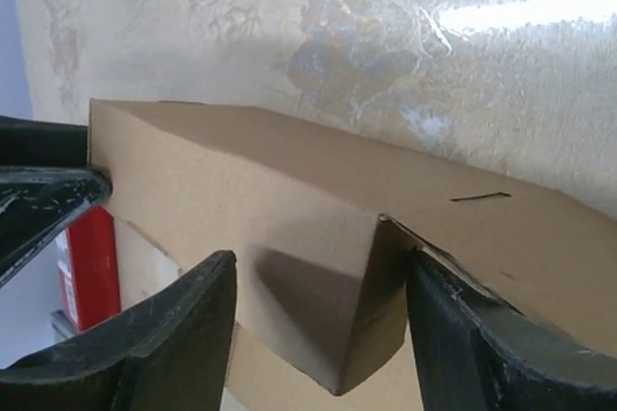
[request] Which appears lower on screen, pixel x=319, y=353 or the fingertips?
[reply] pixel x=319, y=353
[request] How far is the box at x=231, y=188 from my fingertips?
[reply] 1.4 inches
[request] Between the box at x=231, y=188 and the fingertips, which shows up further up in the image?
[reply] the box at x=231, y=188
